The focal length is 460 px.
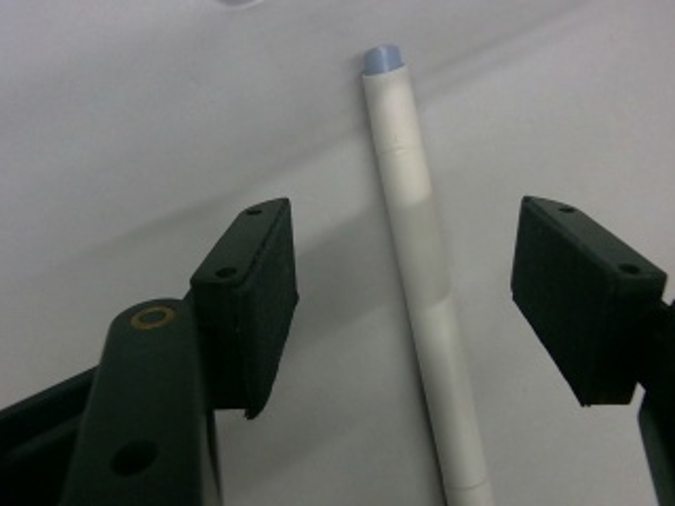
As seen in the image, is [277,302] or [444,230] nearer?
[277,302]

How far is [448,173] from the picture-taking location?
135 mm

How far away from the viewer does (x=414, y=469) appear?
130mm

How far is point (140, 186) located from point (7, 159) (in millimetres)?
32

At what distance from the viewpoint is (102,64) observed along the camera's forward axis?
0.124 meters

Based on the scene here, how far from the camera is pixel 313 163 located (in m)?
0.130

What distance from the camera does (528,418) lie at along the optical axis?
0.135 meters

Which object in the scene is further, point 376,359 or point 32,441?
point 376,359

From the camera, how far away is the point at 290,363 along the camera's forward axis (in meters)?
0.127

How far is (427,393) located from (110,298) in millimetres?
89

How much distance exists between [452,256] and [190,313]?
83 millimetres

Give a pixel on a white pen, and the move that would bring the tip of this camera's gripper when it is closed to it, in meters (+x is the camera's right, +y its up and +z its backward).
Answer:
(422,285), offset (0.006, -0.007, -0.018)

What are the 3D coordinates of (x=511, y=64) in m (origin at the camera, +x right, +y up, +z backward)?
(0.055, 0.059, -0.139)

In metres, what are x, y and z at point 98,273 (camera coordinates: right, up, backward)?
(-0.061, -0.005, -0.122)

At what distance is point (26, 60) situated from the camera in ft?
0.400

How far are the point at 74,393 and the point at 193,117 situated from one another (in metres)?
0.080

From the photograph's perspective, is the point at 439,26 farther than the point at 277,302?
Yes

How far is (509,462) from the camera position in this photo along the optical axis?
5.27 inches
